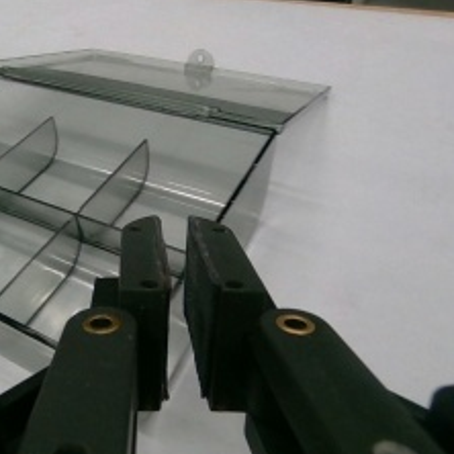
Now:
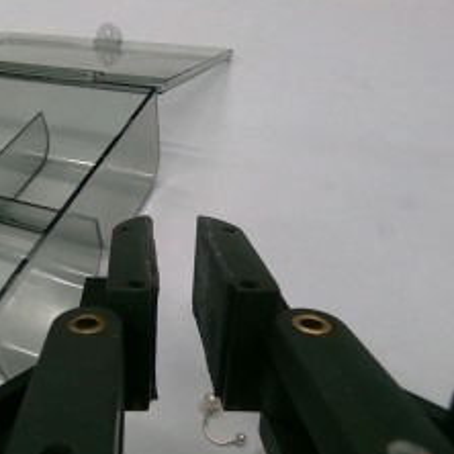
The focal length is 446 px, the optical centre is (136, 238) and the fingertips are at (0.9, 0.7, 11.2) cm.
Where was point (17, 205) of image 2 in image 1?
[114, 231]
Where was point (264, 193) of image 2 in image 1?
[372, 244]
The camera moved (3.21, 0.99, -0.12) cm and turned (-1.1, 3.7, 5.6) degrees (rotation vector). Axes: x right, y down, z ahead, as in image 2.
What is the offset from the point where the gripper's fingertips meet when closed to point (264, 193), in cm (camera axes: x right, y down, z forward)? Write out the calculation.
Match in image 1: (372, 244)
Lens distortion: small
With the camera's turn undone = (372, 244) rotated by (1.1, -3.7, -5.6) degrees = (336, 214)
Disparity in x = 336 - 264 = 72 px
Pixels from centre = 336 - 136 = 200 px
Depth = (focal length × move right - pixels from centre × move ahead) / disparity = (446 × 3.21 - 200 × (-0.12)) / 72 = (1431.66 - (-24)) / 72 = 1455.66 / 72 = 20.2 cm
Right of the camera = (x - centre x) × depth / focal length = (264 - 136) × 20.2 / 446 = 5.8 cm
Down from the camera = (y - centre y) × depth / focal length = (193 - 238) × 20.2 / 446 = -2.0 cm
From the fingertips = (right, down, depth) - fingertips = (5.8, -2.0, 20.2) - (0.9, 0.7, 11.2) = (4.9, -2.7, 9.0) cm
Between the fingers? no
